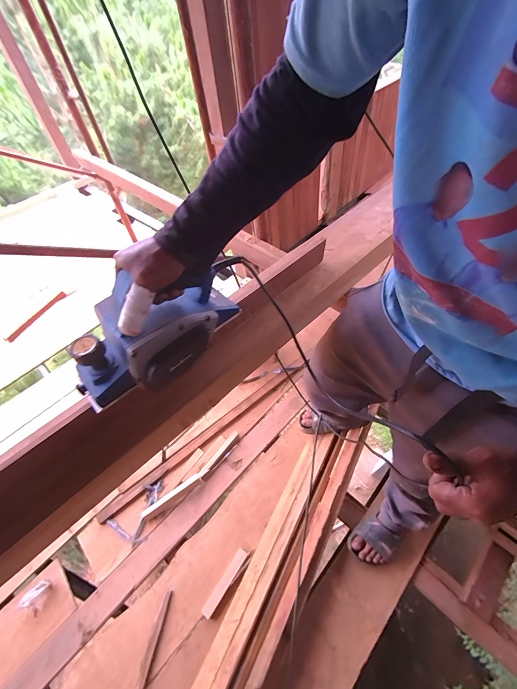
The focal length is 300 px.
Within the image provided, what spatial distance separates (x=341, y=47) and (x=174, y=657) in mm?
1293

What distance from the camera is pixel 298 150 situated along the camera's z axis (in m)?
0.355

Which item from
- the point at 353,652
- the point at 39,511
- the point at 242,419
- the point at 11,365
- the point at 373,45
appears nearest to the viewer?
the point at 373,45

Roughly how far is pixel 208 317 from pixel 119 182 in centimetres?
145.6

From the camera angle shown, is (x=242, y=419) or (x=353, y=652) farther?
(x=242, y=419)

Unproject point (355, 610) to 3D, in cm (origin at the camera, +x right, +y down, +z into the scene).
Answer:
(27.2, 74.6, 84.9)

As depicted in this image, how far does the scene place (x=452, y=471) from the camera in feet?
1.054

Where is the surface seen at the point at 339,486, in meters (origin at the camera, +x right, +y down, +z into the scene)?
(0.266, 0.463, 0.988)

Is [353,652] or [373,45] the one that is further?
[353,652]

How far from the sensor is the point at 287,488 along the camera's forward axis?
102.8 centimetres

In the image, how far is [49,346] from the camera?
163.7 centimetres

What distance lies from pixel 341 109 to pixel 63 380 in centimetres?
156.5

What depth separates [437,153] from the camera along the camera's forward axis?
24.1 centimetres

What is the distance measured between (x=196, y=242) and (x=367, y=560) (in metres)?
1.019

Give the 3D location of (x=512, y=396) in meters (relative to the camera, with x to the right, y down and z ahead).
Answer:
(0.290, 0.060, 0.346)

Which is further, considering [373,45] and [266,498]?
[266,498]

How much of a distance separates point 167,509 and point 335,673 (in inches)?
25.51

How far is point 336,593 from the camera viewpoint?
87.1 cm

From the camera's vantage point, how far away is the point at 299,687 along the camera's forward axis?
2.525 ft

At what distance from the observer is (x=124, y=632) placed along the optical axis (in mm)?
874

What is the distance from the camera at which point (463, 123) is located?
210 millimetres

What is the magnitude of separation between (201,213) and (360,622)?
111.9 cm

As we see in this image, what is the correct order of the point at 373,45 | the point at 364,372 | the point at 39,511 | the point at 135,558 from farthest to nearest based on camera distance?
the point at 135,558
the point at 364,372
the point at 39,511
the point at 373,45
